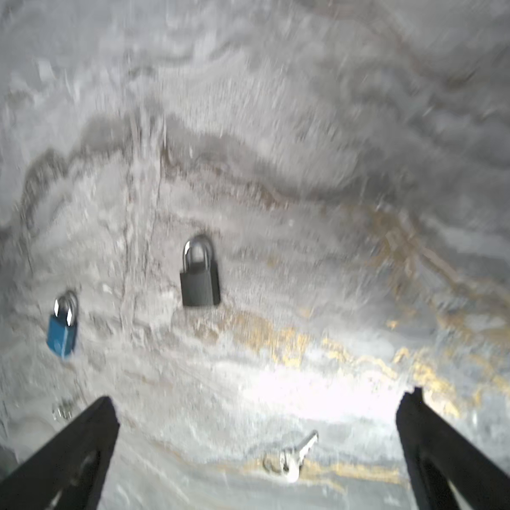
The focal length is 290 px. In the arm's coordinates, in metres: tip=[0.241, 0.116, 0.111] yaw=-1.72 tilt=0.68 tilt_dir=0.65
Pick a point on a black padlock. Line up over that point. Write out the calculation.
Black padlock: at (199, 276)
Going straight down, the gripper lands at: (333, 331)
Gap right in the image ~ -0.099 m
Gap up in the image ~ 0.029 m
Image right, in the arm's axes = (cos(yaw), sin(yaw)) = (cos(-1.72), sin(-1.72)) = (-0.149, -0.989)
Image up, in the arm's axes = (-sin(yaw), cos(yaw)) = (0.989, -0.149)
Move = gap right * image right + gap up * image up = -0.099 * (-0.149, -0.989) + 0.029 * (0.989, -0.149) = (0.043, 0.094) m
New position = tip + move = (0.241, 0.116) + (0.043, 0.094) = (0.284, 0.210) m
Distance to move = sqrt(0.043**2 + 0.094**2) = 0.103 m
Lined up already (within 0.02 m)? 0.103 >= 0.02, so no
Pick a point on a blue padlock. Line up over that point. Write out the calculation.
Blue padlock: at (62, 329)
Going straight down, the gripper lands at: (333, 331)
Gap right in the image ~ -0.285 m
Gap up in the image ~ -0.033 m
Image right, in the arm's axes = (cos(yaw), sin(yaw)) = (cos(-1.72), sin(-1.72)) = (-0.149, -0.989)
Image up, in the arm's axes = (-sin(yaw), cos(yaw)) = (0.989, -0.149)
Move = gap right * image right + gap up * image up = -0.285 * (-0.149, -0.989) + (-0.033) * (0.989, -0.149) = (0.010, 0.287) m
New position = tip + move = (0.241, 0.116) + (0.010, 0.287) = (0.251, 0.403) m
Distance to move = sqrt(0.010**2 + 0.287**2) = 0.287 m
Lined up already (within 0.02 m)? 0.287 >= 0.02, so no
